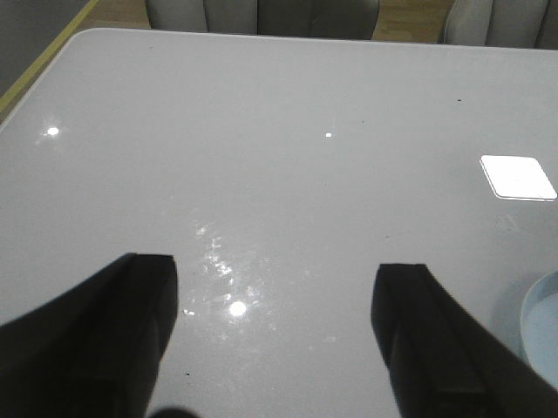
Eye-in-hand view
Query: How far are the spot at (133, 212) and the spot at (515, 349) from each other in millimeters? Answer in JSON.
Result: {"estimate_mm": 385}
Query: Estimate the distance between the camera and the spot at (180, 138). Measure in millimeters. Answer in JSON.
Result: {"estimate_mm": 554}
Query: What's the range from the camera to the spot at (377, 165) in millimeters? Answer in JSON.
Result: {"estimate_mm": 528}
Query: distance the spot at (377, 165) and the spot at (399, 283)
Measure in millimeters. Answer in JSON.
Result: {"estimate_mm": 441}
